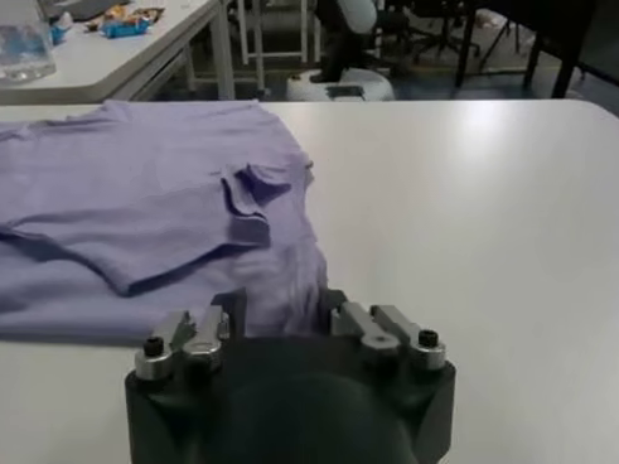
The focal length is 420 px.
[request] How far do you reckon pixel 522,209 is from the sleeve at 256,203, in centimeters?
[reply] 18.7 centimeters.
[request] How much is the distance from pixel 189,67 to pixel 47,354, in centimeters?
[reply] 308.8 centimeters.
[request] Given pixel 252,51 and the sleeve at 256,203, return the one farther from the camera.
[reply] Pixel 252,51.
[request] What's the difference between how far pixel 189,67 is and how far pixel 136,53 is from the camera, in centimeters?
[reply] 225.9 centimeters.
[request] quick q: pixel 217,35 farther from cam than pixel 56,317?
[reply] Yes.
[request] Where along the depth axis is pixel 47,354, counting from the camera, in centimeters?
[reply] 19.9 centimeters.
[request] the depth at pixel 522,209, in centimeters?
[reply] 29.7 centimeters.
